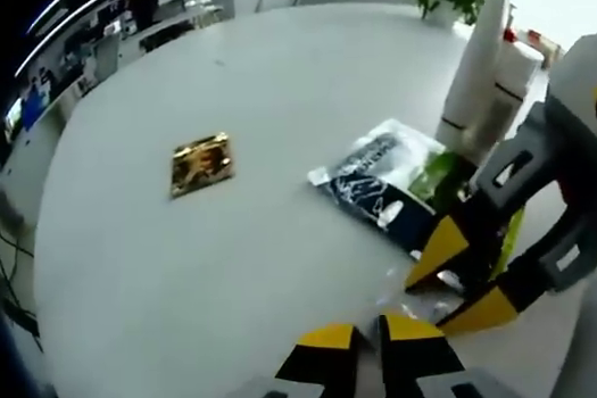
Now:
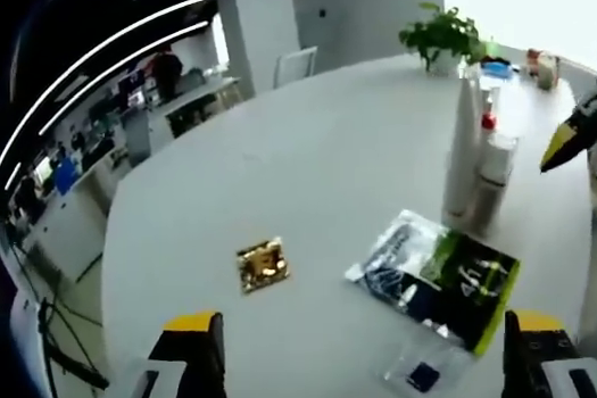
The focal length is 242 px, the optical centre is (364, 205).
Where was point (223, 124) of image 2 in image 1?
[195, 39]
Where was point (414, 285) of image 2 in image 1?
[400, 203]
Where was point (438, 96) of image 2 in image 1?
[433, 41]
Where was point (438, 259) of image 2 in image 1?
[432, 176]
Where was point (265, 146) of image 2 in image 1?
[235, 52]
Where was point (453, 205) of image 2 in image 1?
[457, 115]
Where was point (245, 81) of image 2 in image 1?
[226, 10]
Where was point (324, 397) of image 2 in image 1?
[262, 356]
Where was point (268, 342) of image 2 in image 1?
[191, 265]
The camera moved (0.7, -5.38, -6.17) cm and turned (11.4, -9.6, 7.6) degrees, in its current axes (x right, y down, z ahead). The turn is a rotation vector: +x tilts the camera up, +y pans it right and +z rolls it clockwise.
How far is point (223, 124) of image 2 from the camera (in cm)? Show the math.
Match in image 1: (195, 39)
Lens distortion: too large to triangulate
Depth: about 71.0 cm
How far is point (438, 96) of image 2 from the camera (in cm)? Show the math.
Match in image 1: (433, 41)
Lens distortion: too large to triangulate
Depth: about 66.8 cm
